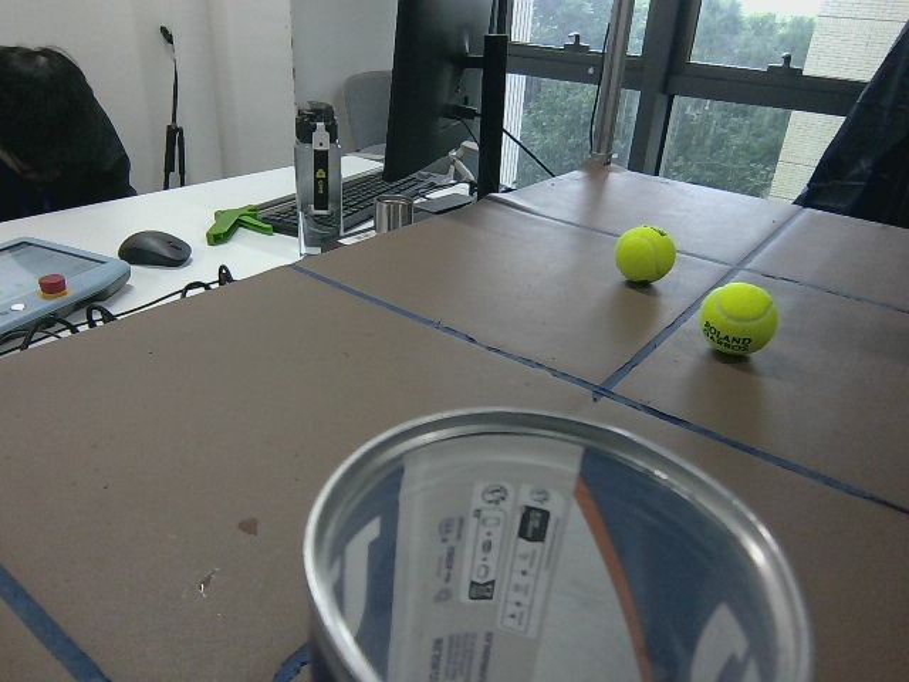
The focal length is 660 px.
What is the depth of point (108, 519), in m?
0.39
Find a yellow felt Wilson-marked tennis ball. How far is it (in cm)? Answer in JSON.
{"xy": [736, 311], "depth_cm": 59.5}
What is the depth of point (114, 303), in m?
0.87
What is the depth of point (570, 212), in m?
1.02
